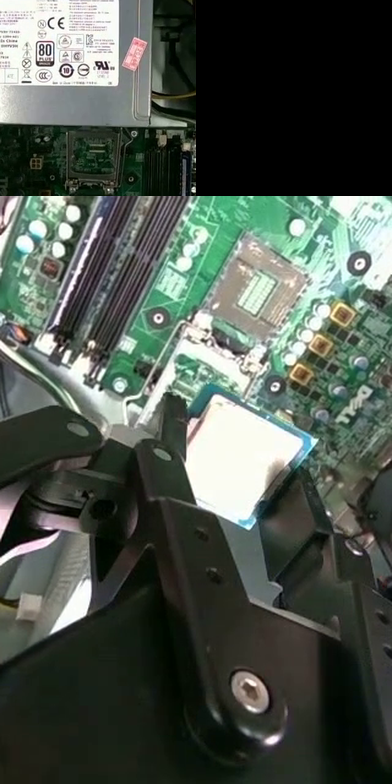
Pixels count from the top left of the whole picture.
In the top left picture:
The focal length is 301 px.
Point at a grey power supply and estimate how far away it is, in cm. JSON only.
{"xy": [20, 39], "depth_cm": 14.4}
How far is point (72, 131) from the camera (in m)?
0.286
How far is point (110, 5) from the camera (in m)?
0.144
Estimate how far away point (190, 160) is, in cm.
25.5
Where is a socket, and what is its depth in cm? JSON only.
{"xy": [93, 156], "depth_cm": 28.6}
